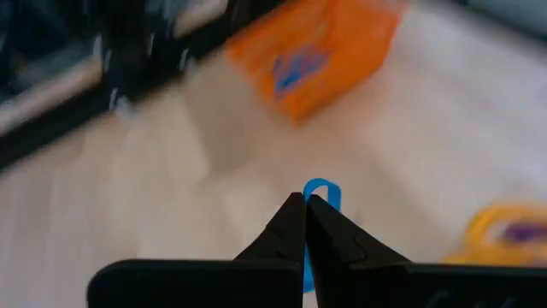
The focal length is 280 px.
Estimate the distance between the camera and the point at x=148, y=44.
[a] 35.0 cm
[b] 17.2 cm
Answer: [a]
Estimate the distance between the camera and the point at x=530, y=146.
[a] 19.3 cm
[b] 12.2 cm
[c] 30.6 cm
Answer: [a]
Estimate the distance between the camera and the point at x=170, y=133.
[a] 31.6 cm
[b] 63.6 cm
Answer: [a]
Estimate the distance between the camera and the point at x=173, y=229.
[a] 13.1 cm
[b] 88.9 cm
[c] 46.9 cm
[d] 24.7 cm
Answer: [d]
Estimate the distance between the camera and the point at x=486, y=151.
[a] 10.7 cm
[b] 5.7 cm
[c] 37.6 cm
[d] 20.0 cm
Answer: [d]
Estimate the distance between the camera and the point at x=341, y=224.
[a] 12.0 cm
[b] 18.6 cm
[c] 28.8 cm
[d] 7.8 cm
Answer: [d]
